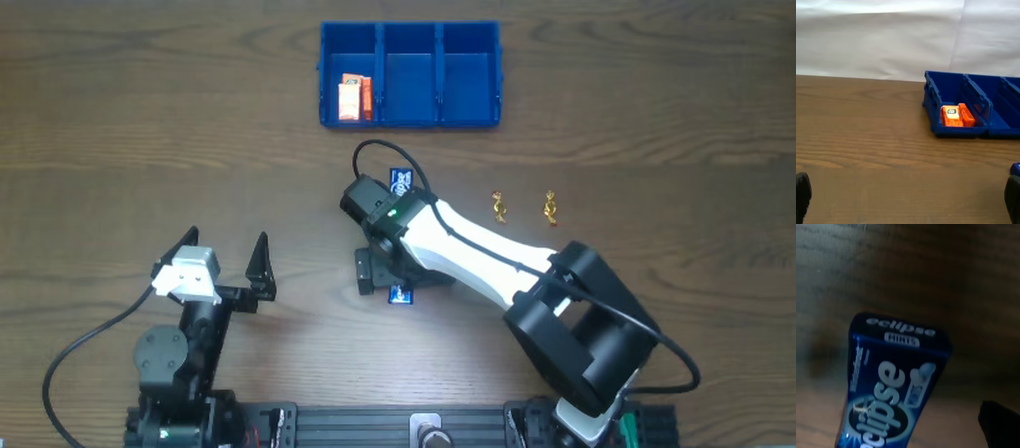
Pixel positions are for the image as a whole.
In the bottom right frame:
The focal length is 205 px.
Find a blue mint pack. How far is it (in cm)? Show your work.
Pixel: (894, 392)
Edges: (848, 379), (932, 389)
Apparent size = sqrt((932 - 848)^2 + (389 - 379)^2) = 85 px
True size: about 3.3 cm
Depth = focal length * true size / apparent size = 205 * 3.3 / 85 = 8.0 cm
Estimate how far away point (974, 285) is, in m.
0.084
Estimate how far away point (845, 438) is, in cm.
9.7
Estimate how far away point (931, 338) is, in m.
0.081
